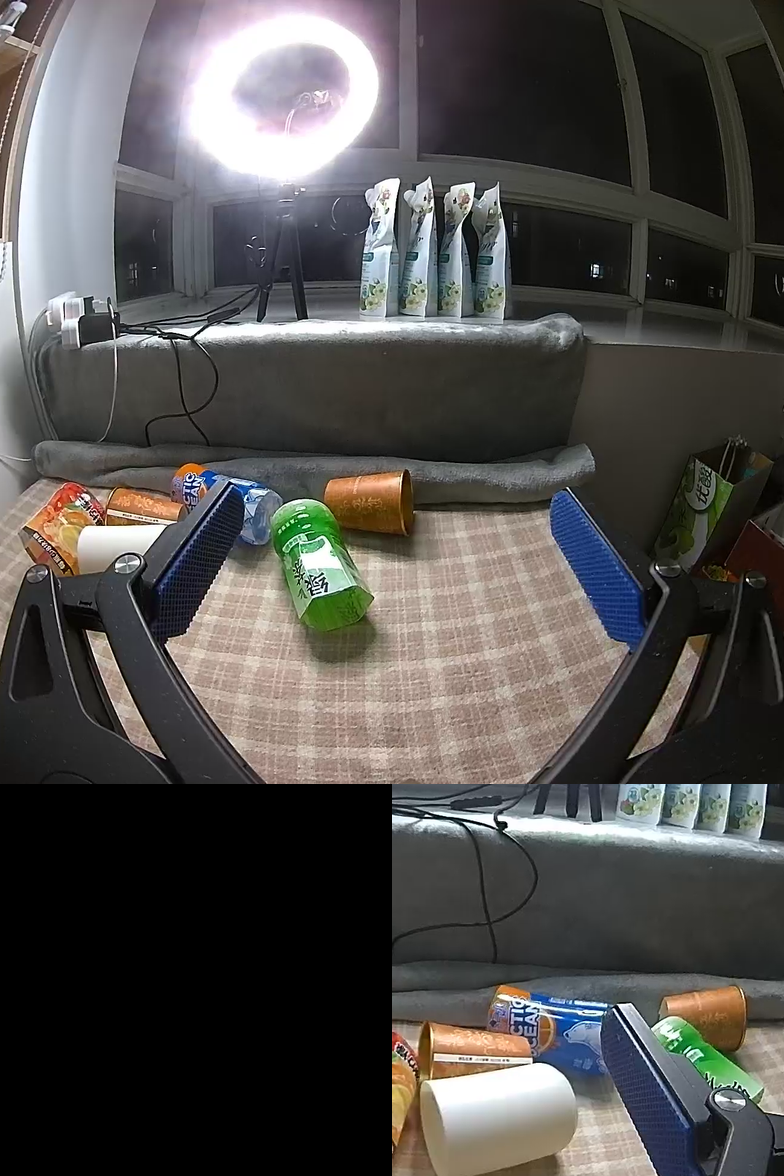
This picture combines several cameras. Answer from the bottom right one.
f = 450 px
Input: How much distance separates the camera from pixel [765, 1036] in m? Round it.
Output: roughly 0.51 m
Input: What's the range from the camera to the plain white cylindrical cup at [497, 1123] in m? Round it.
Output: roughly 0.27 m
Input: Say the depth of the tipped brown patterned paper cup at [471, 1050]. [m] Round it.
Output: roughly 0.32 m
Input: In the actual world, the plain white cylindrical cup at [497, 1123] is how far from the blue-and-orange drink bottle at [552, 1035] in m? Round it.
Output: roughly 0.13 m
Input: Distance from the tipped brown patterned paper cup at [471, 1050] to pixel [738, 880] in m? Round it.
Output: roughly 0.35 m
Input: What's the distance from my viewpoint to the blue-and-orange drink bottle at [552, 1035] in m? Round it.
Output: roughly 0.38 m
